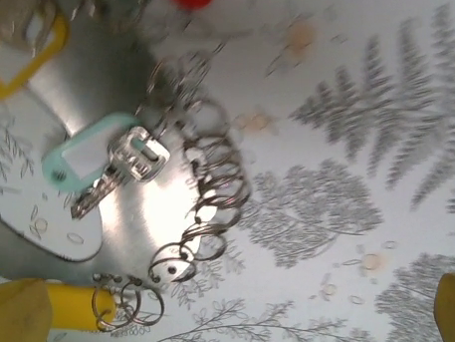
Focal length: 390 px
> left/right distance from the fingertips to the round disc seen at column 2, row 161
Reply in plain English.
Relative to the jaws, the side-to-side position of the round disc seen at column 2, row 161 is 0.106m to the left.
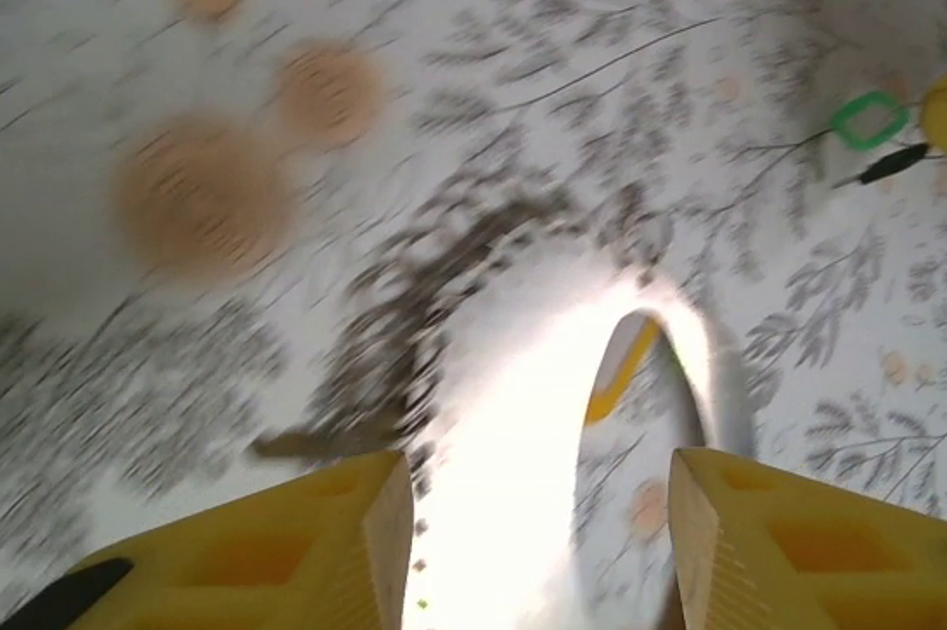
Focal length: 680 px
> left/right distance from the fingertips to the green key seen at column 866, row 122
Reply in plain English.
Relative to the jaws, the side-to-side position of the green key seen at column 866, row 122 is 0.136m to the right.
